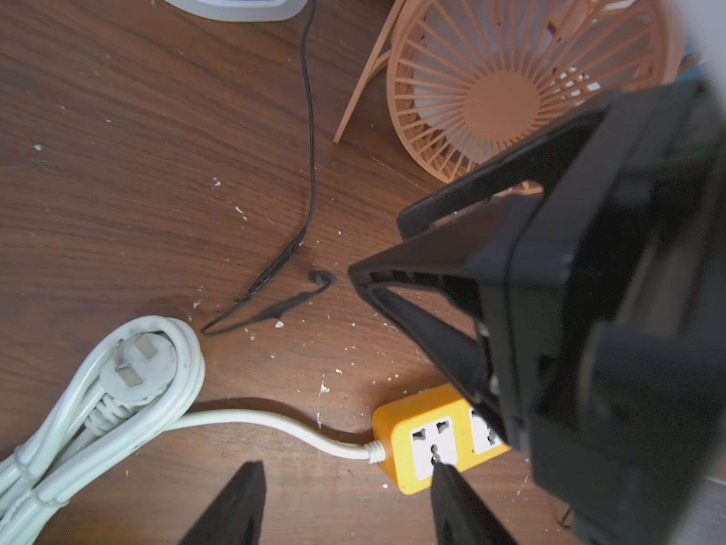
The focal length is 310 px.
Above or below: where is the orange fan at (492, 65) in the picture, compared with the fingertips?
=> Above.
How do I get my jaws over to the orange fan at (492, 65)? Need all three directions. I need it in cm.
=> 7.4 centimeters right, 11.1 centimeters up, 12.2 centimeters forward.
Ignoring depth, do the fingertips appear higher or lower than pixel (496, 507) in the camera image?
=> Higher.
